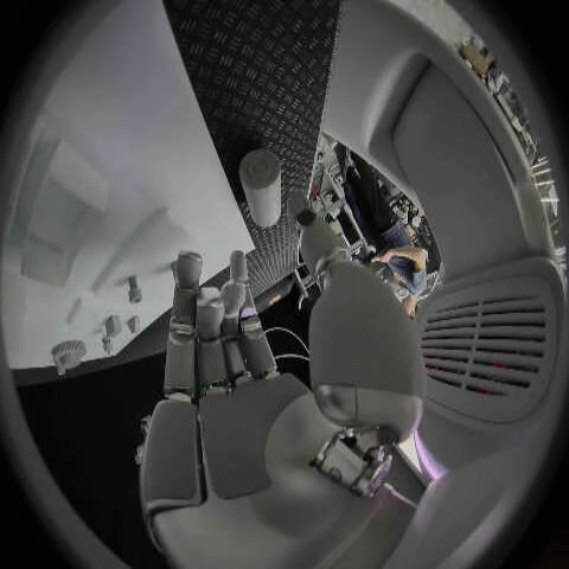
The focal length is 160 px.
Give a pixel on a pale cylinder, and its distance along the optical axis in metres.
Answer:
[261, 183], 0.109 metres

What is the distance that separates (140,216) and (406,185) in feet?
1.041

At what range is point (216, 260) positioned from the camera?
0.214 m

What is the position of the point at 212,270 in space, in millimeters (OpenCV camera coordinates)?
(-103, -17, 231)

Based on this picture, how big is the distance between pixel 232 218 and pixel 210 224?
0.026 m

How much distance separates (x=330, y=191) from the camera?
198.0 cm

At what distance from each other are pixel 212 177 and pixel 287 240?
0.240m

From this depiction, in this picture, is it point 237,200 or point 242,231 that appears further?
point 242,231

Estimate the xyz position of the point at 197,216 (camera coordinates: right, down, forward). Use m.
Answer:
(-0.074, -0.049, 0.126)

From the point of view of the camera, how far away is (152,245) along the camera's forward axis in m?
0.111

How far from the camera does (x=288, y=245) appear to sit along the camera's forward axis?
0.368 m

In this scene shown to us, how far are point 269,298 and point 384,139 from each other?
1.538 metres

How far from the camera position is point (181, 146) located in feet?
0.230

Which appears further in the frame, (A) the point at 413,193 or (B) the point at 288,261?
(B) the point at 288,261

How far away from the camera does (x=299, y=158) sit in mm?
145

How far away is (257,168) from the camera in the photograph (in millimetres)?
109

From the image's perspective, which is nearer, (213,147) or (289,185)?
(213,147)

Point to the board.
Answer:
(107,178)

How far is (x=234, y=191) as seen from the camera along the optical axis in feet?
0.447
